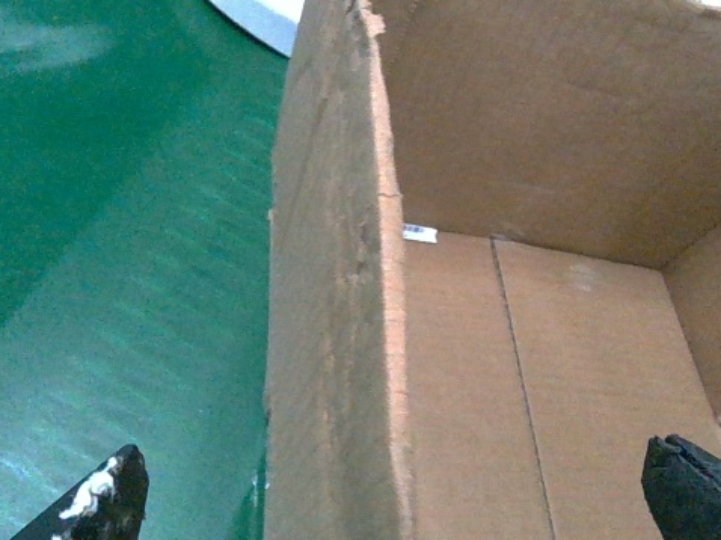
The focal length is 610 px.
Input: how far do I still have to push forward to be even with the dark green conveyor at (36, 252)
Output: around 244 millimeters
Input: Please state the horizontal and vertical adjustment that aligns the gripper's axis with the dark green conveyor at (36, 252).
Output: 184 millimeters to the left, 68 millimeters down
